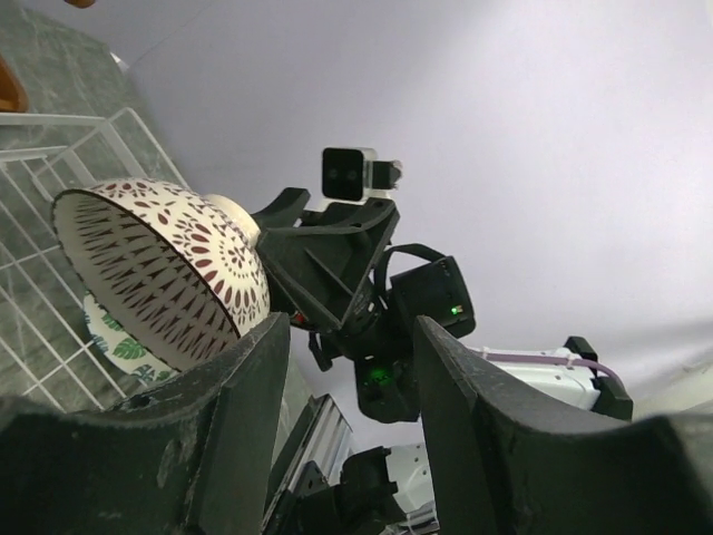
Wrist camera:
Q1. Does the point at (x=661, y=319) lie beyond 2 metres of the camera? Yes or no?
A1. No.

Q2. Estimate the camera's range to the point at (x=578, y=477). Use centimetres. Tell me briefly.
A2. The point at (x=578, y=477) has a depth from the camera of 4.5 centimetres.

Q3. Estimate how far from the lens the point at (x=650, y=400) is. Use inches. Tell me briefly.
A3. The point at (x=650, y=400) is at a depth of 31.8 inches.

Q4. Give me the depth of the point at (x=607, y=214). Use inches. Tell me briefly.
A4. The point at (x=607, y=214) sits 29.0 inches from the camera.

